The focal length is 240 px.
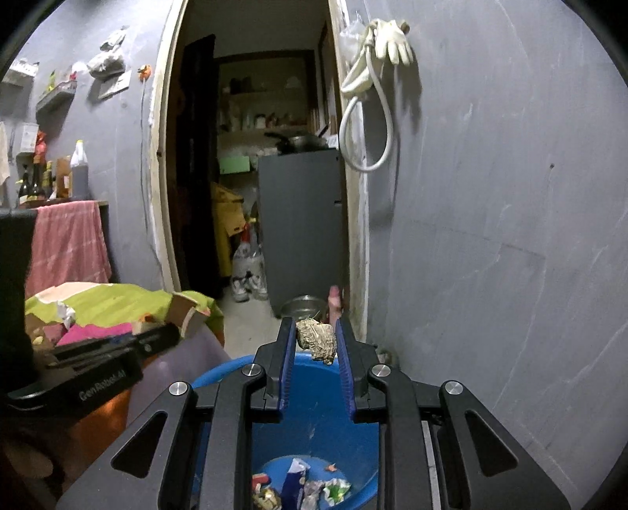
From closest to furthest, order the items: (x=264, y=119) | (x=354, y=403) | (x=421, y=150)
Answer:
(x=354, y=403)
(x=421, y=150)
(x=264, y=119)

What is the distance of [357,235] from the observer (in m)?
0.840

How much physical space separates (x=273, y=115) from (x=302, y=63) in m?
0.611

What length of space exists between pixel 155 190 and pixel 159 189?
1.6 centimetres

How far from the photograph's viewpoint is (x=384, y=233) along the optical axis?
2.715 ft

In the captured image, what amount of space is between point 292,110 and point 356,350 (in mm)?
2168

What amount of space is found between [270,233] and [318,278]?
33.2 centimetres

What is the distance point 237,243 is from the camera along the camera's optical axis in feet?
5.693

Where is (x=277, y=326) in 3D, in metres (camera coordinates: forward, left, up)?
(1.219, 0.179, -0.337)

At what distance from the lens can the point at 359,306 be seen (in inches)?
35.92

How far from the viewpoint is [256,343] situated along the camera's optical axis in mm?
1081

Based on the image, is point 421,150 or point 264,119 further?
point 264,119

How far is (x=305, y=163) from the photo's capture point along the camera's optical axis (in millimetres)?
1092

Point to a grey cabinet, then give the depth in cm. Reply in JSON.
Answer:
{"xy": [302, 228], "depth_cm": 116.6}

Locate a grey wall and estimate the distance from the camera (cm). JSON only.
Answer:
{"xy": [491, 235], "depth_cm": 36.7}

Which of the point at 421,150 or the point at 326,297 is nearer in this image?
the point at 421,150

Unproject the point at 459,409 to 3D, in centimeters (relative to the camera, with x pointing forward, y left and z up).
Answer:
(5.3, -4.4, -4.5)

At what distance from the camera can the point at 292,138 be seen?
124.1cm

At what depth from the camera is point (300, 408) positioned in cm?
36.2
